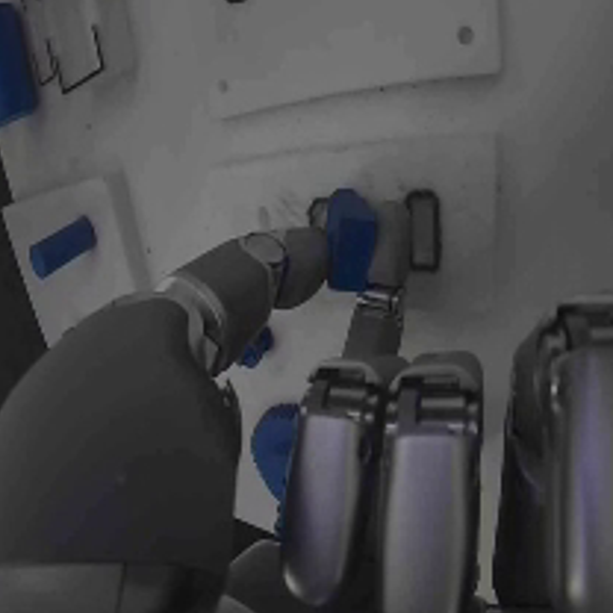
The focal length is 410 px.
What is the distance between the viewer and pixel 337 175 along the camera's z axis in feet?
0.47

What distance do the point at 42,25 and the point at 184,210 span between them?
0.394ft

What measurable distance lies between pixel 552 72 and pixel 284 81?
0.301 ft

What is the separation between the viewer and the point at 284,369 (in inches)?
8.01

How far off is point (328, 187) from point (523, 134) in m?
0.07

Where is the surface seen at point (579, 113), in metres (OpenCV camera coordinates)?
(0.088, -0.049, 0.106)

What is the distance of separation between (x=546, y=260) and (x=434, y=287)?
0.04 meters

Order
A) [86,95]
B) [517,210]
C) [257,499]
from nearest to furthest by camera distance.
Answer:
1. [517,210]
2. [86,95]
3. [257,499]

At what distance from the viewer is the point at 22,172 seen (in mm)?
241

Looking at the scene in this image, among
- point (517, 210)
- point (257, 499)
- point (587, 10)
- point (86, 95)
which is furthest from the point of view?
point (257, 499)

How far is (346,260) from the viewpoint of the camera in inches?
5.16

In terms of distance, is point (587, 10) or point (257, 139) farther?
point (257, 139)

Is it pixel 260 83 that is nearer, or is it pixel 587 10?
pixel 587 10

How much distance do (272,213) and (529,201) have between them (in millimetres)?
97

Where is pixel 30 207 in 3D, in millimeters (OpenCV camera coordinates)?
(-190, -56, 232)

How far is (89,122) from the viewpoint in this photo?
7.67 inches

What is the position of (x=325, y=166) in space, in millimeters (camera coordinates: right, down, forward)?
(7, -41, 142)

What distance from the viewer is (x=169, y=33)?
155 mm

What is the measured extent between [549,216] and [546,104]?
0.03m

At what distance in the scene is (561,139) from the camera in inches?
4.41

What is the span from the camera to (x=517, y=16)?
10.4 centimetres

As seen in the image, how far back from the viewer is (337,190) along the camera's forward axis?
141 mm
